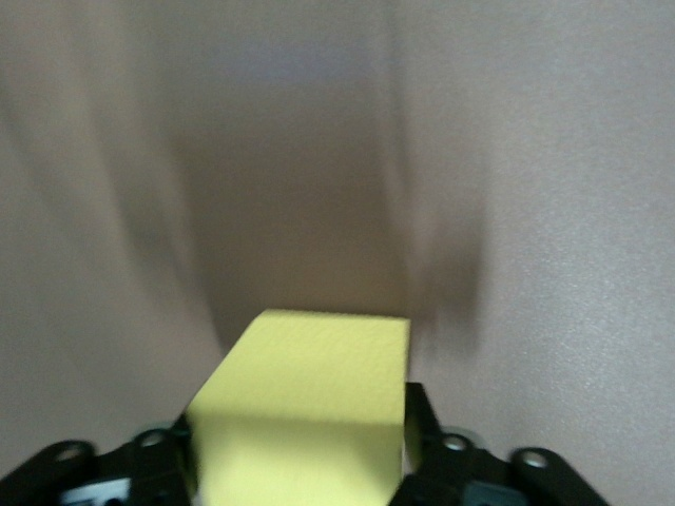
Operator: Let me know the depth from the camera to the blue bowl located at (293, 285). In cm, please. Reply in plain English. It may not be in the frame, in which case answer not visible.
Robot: not visible
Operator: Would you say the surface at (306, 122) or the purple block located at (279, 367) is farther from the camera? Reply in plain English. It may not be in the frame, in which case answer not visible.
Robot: not visible
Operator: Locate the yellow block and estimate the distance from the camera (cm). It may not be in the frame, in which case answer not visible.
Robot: (306, 406), 11.9 centimeters
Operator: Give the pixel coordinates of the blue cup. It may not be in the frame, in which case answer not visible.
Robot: not visible
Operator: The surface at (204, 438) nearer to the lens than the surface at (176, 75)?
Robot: yes
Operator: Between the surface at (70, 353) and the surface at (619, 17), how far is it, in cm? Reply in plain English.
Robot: Roughly 27.5 centimeters.
